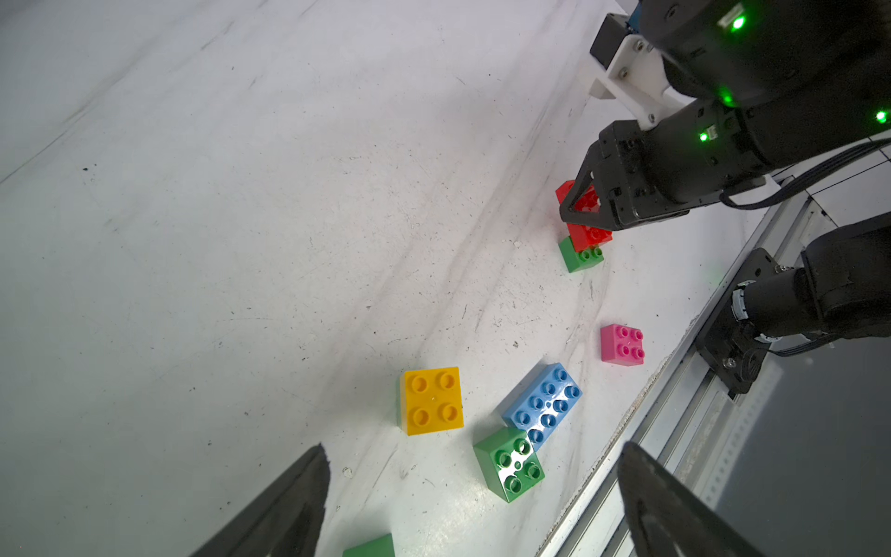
Operator: Assess: is the yellow cube at pixel (431, 407) too wide for a finger spread of 10 mm?
Robot: yes
Operator: Please state how far the yellow cube at pixel (431, 407) has to travel left/right, up/down and forward/back, in directions relative to the camera, to get to the small green studded cube at pixel (506, 455). In mm, please. Positive means left and up and forward.
Robot: (-46, -45, 40)
